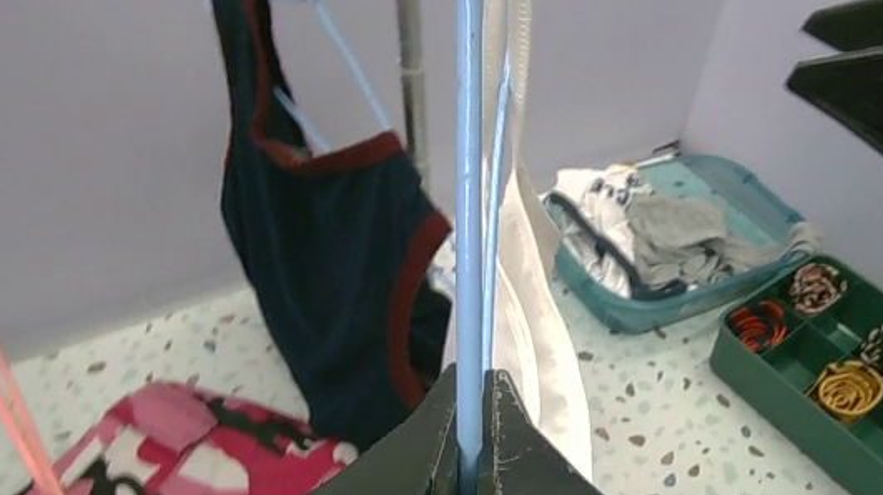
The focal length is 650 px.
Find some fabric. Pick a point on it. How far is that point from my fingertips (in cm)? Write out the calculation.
Where the fingertips would meet: pixel (480, 376), depth ≈ 14.8 cm
Fabric: pixel (178, 442), depth ≈ 64.1 cm
Forward = object depth − fingertip depth = 64.1 − 14.8 = 49.3 cm
Right of the fingertips ≈ -32.8 cm
Down from the fingertips ≈ 14.8 cm
Total distance = √(forward² + right² + down²) = √(49.3² + (-32.8)² + 14.8²) = 61.0 cm
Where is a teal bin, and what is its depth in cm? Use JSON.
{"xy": [759, 215], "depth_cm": 98.3}
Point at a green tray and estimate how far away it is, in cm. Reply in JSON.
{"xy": [862, 454], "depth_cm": 66.6}
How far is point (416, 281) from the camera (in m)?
0.471
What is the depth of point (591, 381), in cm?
79.5
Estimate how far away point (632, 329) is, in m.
0.844
